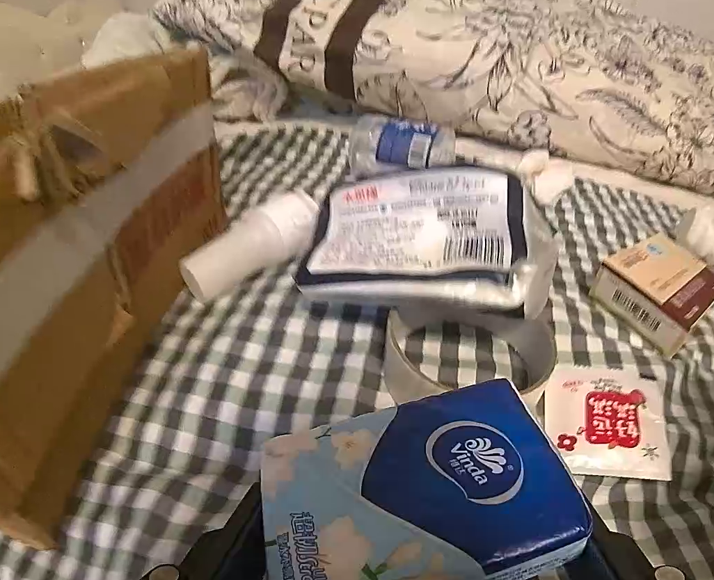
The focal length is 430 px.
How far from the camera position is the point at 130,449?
7.05 inches

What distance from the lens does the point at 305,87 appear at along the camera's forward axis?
58.3 centimetres

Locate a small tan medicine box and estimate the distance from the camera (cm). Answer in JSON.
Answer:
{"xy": [657, 288], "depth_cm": 22.3}

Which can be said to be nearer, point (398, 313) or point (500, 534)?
point (500, 534)

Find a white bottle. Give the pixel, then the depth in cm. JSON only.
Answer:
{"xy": [250, 243], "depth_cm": 26.9}

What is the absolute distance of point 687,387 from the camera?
194 millimetres

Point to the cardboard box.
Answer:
(35, 291)

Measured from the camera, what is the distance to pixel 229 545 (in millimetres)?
76

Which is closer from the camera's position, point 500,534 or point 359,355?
point 500,534

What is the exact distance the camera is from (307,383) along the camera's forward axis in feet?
0.68

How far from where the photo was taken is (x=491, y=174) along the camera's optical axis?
0.679 feet

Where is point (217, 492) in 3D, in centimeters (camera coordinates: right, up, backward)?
(-6.1, -8.1, -15.9)

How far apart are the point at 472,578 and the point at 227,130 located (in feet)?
2.08

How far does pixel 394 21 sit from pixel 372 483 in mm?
510

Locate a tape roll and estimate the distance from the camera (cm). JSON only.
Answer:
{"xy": [467, 355], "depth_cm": 21.8}

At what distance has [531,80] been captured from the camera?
43.6cm

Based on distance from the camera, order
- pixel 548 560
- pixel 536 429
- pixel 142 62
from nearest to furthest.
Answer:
pixel 548 560
pixel 536 429
pixel 142 62

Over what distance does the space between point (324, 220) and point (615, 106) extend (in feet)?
1.39

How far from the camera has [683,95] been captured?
436 millimetres

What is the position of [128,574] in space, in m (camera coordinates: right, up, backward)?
(-0.094, -0.101, -0.121)

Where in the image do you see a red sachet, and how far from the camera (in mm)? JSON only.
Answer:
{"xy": [608, 424], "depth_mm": 166}

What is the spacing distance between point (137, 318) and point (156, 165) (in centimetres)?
8.1

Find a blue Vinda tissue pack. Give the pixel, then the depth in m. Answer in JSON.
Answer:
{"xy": [424, 507], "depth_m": 0.081}
